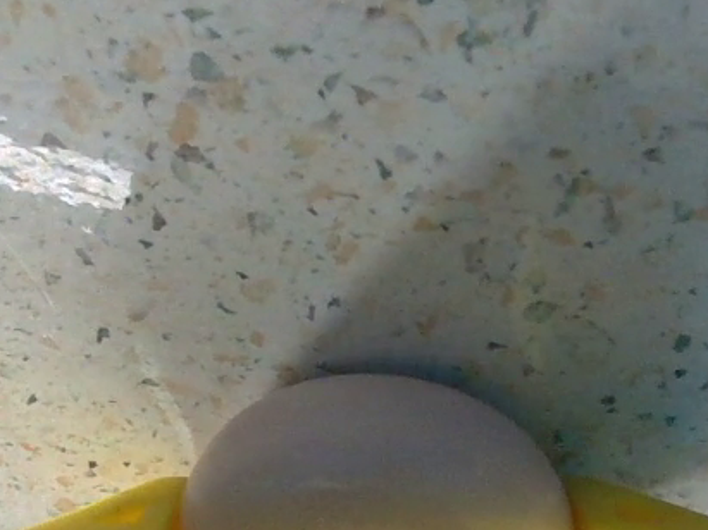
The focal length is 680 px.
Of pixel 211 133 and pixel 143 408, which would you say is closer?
pixel 211 133

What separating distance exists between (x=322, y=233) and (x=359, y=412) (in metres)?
0.020

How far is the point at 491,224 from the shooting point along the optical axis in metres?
0.073

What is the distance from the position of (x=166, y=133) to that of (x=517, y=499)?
0.179 feet

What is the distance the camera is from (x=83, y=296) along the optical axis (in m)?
0.082

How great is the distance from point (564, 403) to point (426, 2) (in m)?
0.052

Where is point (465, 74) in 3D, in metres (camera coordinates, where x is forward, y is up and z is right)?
(0.065, 0.018, 0.011)

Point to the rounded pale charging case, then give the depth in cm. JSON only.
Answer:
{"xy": [374, 465], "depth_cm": 7.1}

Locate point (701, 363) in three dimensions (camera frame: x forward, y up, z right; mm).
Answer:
(80, -12, 42)

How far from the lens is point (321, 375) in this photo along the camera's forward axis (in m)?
0.086

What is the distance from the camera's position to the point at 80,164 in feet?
0.238

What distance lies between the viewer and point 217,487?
7.6 cm

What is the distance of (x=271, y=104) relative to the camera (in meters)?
0.067

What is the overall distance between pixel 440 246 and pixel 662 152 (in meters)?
0.025

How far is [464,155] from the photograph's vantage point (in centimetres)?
6.9

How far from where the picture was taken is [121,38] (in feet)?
0.214
